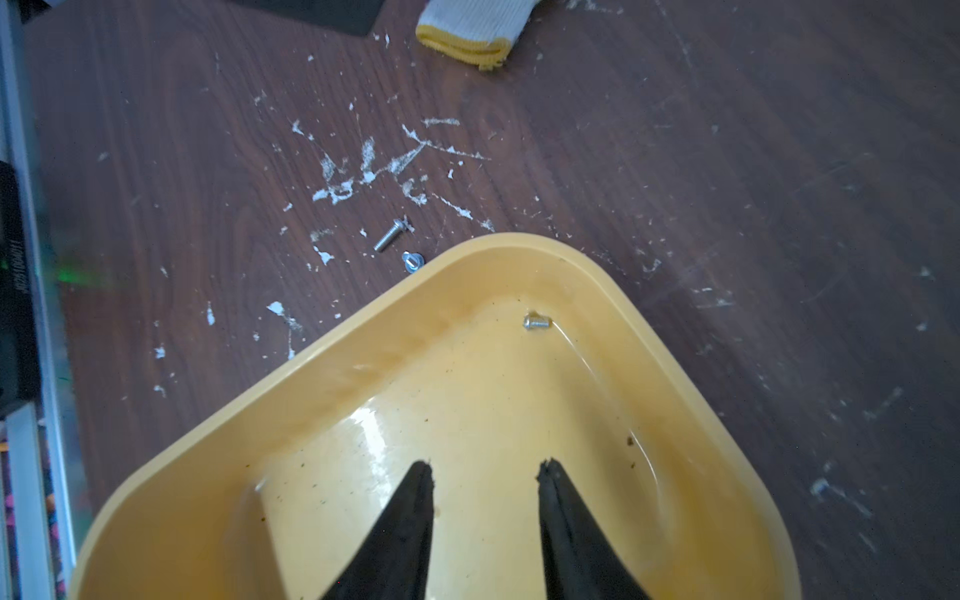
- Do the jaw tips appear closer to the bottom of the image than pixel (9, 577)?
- No
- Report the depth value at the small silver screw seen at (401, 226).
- 20.4 cm
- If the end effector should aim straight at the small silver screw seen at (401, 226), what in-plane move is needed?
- Left 4.9 cm, up 3.1 cm
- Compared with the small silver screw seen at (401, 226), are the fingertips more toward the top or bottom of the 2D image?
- Bottom
